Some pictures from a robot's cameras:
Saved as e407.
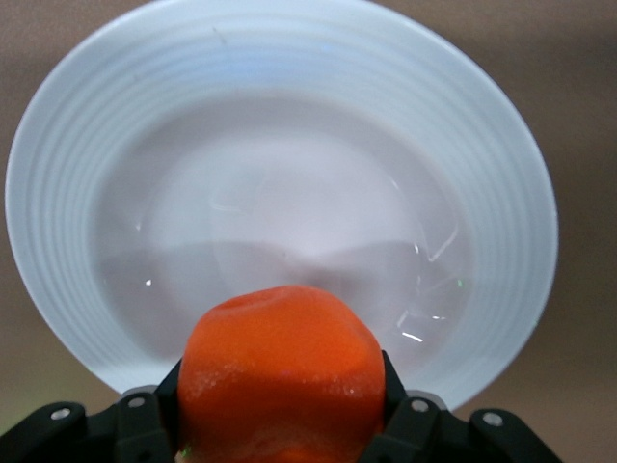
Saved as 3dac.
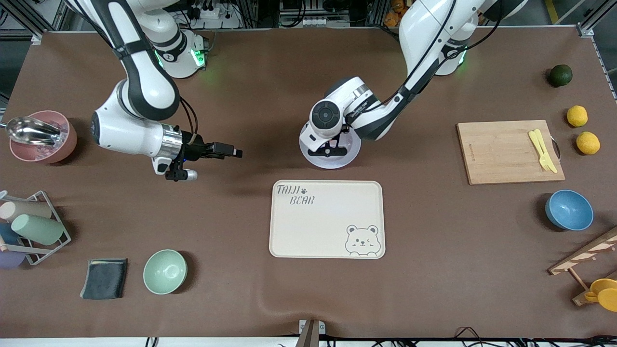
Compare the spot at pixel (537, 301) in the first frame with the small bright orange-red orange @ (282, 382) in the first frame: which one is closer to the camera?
The closer one is the small bright orange-red orange @ (282, 382) in the first frame.
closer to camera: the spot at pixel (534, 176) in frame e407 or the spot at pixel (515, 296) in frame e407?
Going with the spot at pixel (534, 176) in frame e407.
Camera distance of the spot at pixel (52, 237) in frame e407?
Around 15.1 centimeters.
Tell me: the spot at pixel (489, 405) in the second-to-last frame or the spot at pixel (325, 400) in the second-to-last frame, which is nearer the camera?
The spot at pixel (325, 400) in the second-to-last frame, I think.
